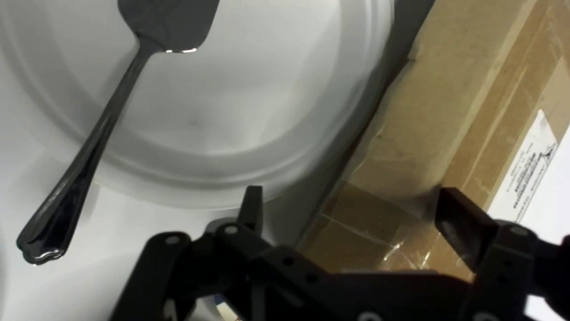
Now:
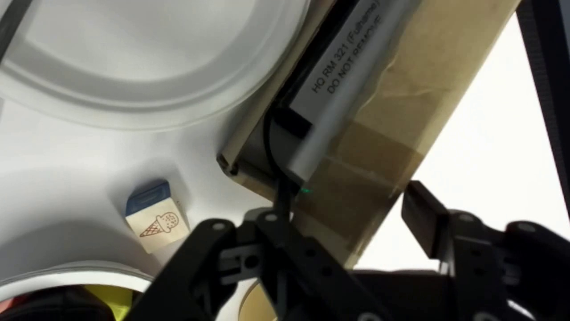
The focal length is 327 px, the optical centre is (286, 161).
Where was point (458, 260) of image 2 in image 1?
on the gripper
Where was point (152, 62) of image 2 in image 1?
[235, 134]
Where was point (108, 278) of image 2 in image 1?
out of view
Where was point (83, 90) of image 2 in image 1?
[172, 169]
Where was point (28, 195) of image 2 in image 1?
[113, 284]
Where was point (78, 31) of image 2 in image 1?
[167, 111]
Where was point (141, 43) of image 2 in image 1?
[226, 116]
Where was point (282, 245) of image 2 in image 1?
on the gripper
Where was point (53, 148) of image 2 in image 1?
[139, 231]
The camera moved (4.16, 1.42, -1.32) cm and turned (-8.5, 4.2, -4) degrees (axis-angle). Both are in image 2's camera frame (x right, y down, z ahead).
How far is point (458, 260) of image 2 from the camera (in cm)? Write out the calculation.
Same point in image 1: it moves with the camera, so can't triangulate
Depth ≈ 9.1 cm
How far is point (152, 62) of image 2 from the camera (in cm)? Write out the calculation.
Same point in image 1: (235, 134)
Lens distortion: small
Corrected for the turn = (235, 134) rotated by (8.5, -4.2, 4) degrees = (212, 79)
Disparity in x = 212 − 152 = 60 px
Pixels from centre = 212 − 286 = -74 px
Depth = (focal length × move right − pixels from centre × move ahead) ÷ disparity = (327 × 4.16 − (-74) × (-1.32)) ÷ 60 = (1360.32 − 97.68) ÷ 60 = 1262.64 ÷ 60 = 21.0 cm
